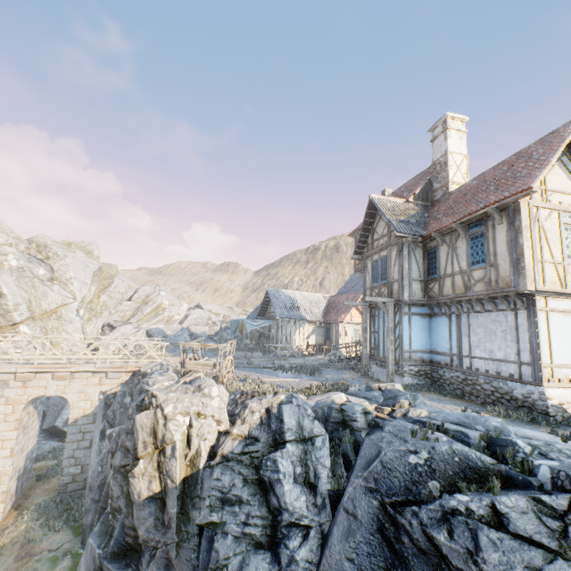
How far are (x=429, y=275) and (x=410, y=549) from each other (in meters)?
10.7

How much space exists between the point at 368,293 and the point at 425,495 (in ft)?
38.8

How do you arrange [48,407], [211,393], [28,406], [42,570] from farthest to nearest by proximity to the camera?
[48,407], [28,406], [42,570], [211,393]

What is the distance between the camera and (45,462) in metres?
17.9

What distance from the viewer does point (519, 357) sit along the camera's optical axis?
960cm

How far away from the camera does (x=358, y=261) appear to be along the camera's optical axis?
21.5 m

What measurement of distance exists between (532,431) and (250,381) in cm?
883

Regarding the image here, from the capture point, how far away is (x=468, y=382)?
36.9 feet

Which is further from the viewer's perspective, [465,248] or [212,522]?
[465,248]

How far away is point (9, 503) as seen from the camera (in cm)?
1314

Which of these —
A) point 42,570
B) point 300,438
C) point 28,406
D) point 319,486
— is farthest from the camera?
point 28,406

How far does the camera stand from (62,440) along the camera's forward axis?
22.5 meters

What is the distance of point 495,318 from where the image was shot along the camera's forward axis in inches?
417

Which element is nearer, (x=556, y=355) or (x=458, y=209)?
(x=556, y=355)

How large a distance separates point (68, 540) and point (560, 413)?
18.3 metres

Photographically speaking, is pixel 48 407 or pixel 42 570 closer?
pixel 42 570

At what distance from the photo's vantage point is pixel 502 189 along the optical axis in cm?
1020

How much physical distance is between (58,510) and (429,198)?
24.5 metres

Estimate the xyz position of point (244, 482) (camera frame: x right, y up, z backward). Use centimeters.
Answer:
(-99, -479, -695)

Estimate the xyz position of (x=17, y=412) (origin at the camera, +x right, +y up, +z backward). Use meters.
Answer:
(-12.30, -5.83, -13.09)

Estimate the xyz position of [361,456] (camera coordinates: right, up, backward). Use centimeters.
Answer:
(176, -395, -660)

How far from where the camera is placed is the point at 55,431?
22.7m

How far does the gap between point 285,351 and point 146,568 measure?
19706mm
